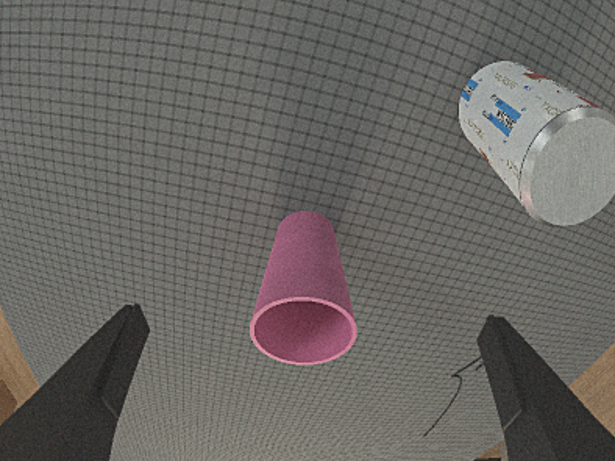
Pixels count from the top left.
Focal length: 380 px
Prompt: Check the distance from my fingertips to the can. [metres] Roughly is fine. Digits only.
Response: 0.14

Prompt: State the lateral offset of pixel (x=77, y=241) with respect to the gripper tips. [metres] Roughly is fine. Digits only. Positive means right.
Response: -0.24

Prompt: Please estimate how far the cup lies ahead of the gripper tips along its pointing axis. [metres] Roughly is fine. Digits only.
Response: 0.11

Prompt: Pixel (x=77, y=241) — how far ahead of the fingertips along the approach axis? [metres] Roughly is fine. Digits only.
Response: 0.19

